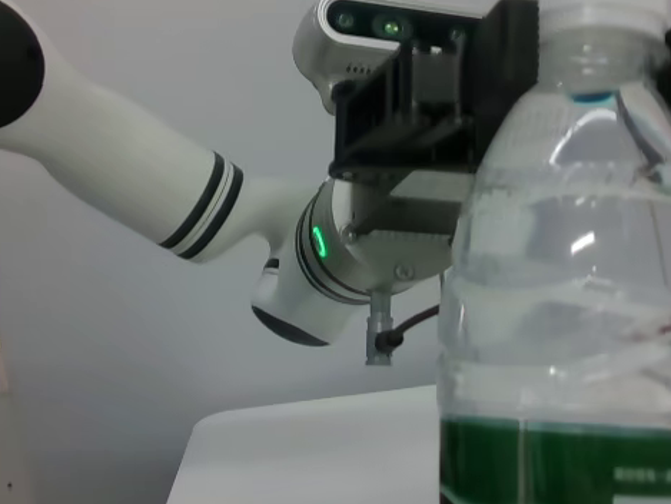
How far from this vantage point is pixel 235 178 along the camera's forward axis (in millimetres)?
440

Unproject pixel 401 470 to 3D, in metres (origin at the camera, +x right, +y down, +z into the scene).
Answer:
(0.047, 0.156, 0.622)

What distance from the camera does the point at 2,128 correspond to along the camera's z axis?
381mm

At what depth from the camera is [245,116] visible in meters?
0.759

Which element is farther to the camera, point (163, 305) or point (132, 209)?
point (163, 305)

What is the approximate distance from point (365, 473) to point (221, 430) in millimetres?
162

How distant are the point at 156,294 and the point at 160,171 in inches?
14.81

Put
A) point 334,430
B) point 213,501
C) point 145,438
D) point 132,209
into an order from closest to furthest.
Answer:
1. point 132,209
2. point 213,501
3. point 334,430
4. point 145,438

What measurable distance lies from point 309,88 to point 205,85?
9.0cm

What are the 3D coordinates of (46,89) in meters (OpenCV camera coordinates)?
(-0.126, -0.071, 0.384)

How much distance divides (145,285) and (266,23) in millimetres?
253

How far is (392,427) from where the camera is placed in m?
0.695

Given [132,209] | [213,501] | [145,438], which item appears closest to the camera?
[132,209]

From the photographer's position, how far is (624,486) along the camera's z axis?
17.8 cm

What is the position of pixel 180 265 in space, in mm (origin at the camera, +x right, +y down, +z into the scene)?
(-137, 12, 771)

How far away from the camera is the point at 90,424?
806 mm

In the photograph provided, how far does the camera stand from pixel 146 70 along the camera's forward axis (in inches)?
29.49

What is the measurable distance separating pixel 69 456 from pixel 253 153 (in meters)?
0.329

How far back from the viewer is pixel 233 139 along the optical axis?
762 millimetres

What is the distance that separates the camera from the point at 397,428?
69.1 centimetres

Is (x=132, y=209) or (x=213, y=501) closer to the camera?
(x=132, y=209)

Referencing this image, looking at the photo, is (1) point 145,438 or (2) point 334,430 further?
(1) point 145,438

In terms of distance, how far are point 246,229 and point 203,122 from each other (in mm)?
340
